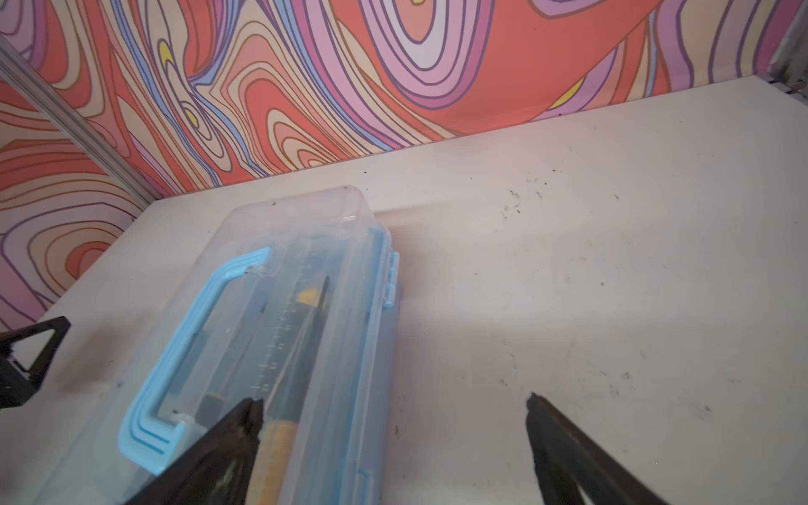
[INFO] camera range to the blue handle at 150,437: 149 mm
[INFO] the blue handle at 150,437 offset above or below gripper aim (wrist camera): Down by 62 mm
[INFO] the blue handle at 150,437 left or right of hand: Left
